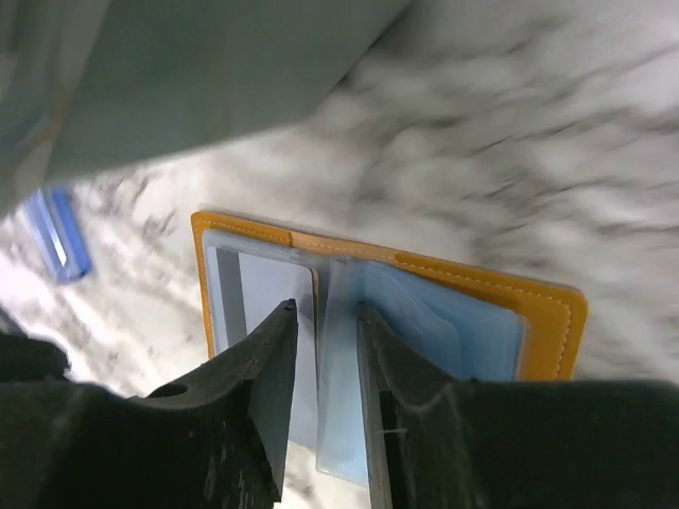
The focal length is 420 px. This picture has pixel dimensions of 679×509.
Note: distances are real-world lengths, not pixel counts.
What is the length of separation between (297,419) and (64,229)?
192 millimetres

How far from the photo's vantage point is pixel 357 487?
0.19m

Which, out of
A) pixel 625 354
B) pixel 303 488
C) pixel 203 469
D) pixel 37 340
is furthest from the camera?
pixel 303 488

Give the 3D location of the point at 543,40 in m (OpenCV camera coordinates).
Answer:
(0.050, -0.054, 0.103)

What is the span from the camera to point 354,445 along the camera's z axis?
17.5cm

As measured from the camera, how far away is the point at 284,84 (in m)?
0.11

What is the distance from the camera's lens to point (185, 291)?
8.61 inches

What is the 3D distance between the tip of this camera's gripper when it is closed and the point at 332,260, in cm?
1.9

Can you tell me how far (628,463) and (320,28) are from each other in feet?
0.32

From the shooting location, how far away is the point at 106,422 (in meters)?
0.04

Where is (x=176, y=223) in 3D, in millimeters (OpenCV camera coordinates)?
(-82, -17, 206)

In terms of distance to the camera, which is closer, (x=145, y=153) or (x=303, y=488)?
(x=145, y=153)

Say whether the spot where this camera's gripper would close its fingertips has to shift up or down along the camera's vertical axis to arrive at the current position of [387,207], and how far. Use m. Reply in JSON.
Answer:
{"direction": "up", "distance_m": 0.036}

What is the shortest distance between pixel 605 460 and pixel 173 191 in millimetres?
203

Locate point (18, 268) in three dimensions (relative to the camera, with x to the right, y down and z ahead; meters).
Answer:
(-0.273, 0.010, 0.345)

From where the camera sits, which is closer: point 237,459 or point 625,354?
point 237,459

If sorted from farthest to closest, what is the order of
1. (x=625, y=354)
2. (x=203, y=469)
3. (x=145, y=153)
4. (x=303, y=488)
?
(x=303, y=488) > (x=625, y=354) > (x=145, y=153) > (x=203, y=469)

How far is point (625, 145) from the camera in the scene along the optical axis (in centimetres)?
10.0

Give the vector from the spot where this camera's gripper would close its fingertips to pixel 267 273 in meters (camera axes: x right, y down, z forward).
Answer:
(-0.025, -0.013, 0.021)

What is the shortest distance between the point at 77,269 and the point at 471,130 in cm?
25.5

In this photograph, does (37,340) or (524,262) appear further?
(37,340)

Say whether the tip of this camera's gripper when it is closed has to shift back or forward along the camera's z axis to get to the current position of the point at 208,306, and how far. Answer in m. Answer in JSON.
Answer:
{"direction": "forward", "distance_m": 0.057}

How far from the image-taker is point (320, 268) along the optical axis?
0.15 m

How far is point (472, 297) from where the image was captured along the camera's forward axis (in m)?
0.13

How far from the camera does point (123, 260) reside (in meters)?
0.24

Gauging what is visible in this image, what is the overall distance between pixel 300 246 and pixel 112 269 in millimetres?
157

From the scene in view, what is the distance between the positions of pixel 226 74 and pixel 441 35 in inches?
2.59
